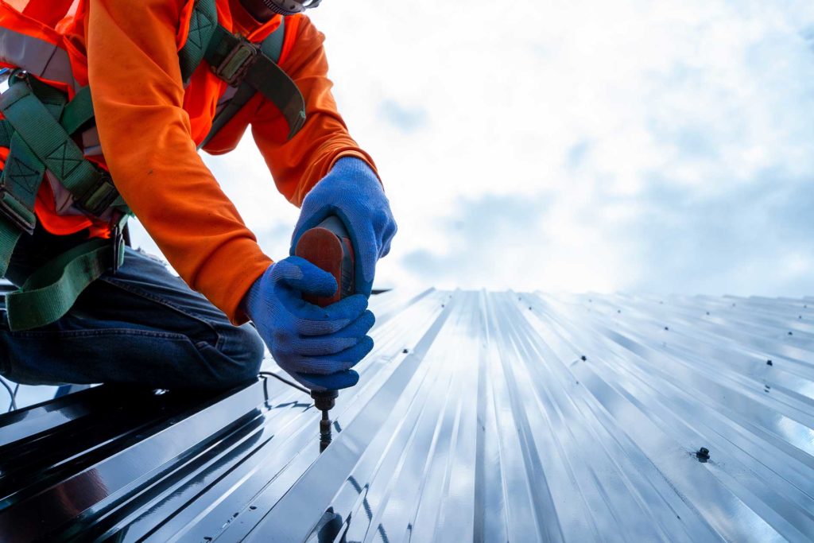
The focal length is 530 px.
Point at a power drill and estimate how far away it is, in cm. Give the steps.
Pixel: (339, 266)
Edge pixels: (323, 450), (331, 215)
Span in pixels = sqrt((331 - 323)^2 + (450 - 215)^2) = 235 px
Physical span: about 21.9 cm
Distance = focal length * physical span / span in pixels = 530 * 21.9 / 235 = 49.4 cm
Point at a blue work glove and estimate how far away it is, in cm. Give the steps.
Pixel: (354, 211)
Edge pixels: (335, 164), (369, 295)
Span in pixels = sqrt((369 - 335)^2 + (295 - 164)^2) = 135 px
Physical span: about 14.5 cm
Distance = focal length * physical span / span in pixels = 530 * 14.5 / 135 = 56.9 cm
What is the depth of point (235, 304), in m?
0.499
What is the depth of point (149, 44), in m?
0.553
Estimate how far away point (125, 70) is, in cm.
53.0
